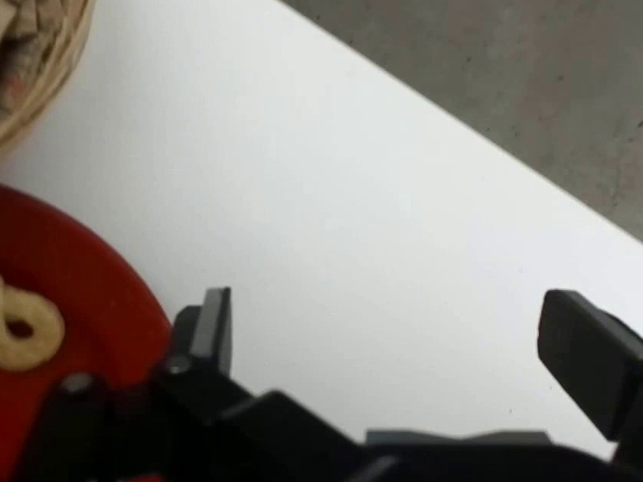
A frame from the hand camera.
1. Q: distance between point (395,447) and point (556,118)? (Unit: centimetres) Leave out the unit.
163.8
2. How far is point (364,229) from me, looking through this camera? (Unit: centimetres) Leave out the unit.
35.2
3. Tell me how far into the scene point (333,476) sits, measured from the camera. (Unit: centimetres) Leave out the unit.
8.0
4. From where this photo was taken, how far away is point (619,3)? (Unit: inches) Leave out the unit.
63.3
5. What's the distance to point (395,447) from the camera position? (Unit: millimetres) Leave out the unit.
94
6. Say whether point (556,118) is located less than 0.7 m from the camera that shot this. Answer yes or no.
no
